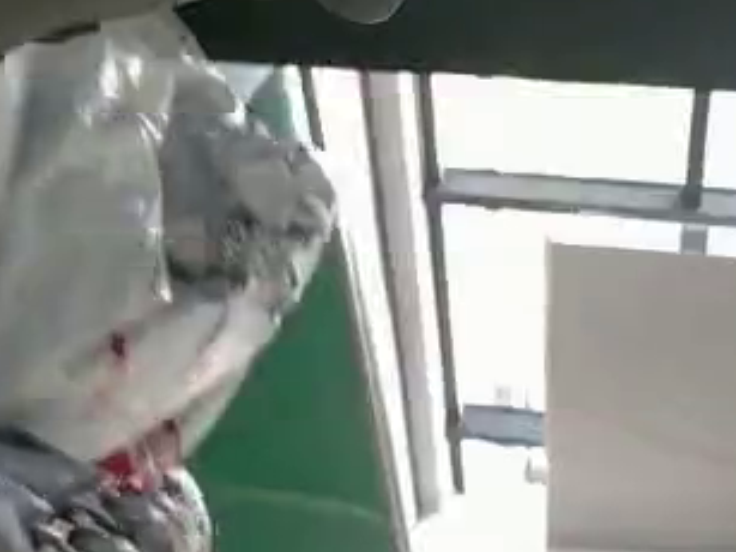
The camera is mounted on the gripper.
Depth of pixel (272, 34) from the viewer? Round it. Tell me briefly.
Roughly 41cm.
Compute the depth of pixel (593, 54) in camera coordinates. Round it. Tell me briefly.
Around 37cm.
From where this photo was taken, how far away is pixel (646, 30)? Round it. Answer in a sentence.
Its depth is about 36cm.
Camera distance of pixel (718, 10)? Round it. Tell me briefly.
Approximately 35cm.
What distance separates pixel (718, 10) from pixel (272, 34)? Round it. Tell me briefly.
roughly 17cm
